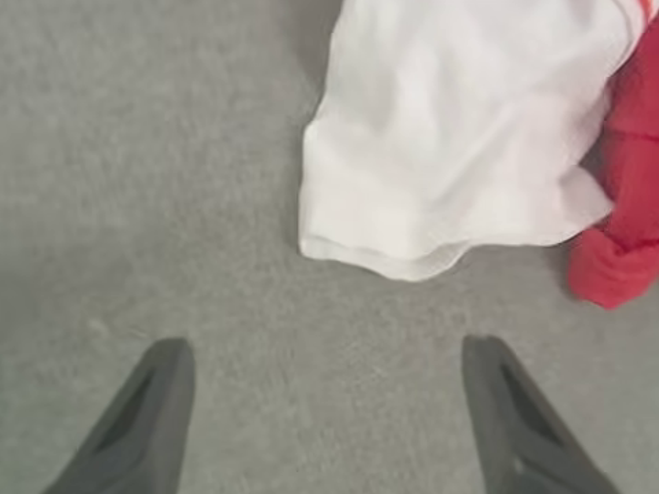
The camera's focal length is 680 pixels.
point 525,104 distance to camera = 20.3 centimetres
distance camera to the garment at 477,100 = 19.6 centimetres
measured depth of point 445,212 = 20.4 centimetres
point 309,66 depth from viewpoint = 21.4 centimetres
point 494,242 z-depth = 21.6 centimetres
depth of point 350,264 = 20.2 centimetres
